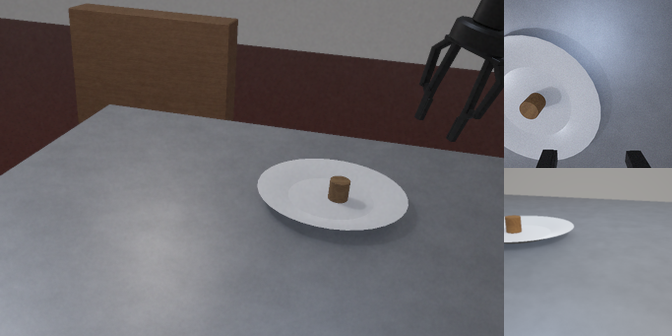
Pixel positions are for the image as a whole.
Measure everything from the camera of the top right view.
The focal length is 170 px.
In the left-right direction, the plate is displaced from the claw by 10.3 centimetres left.
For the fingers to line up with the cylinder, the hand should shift 8.4 centimetres left.
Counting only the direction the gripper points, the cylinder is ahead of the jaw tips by 14.7 centimetres.
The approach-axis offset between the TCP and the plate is 18.1 centimetres.
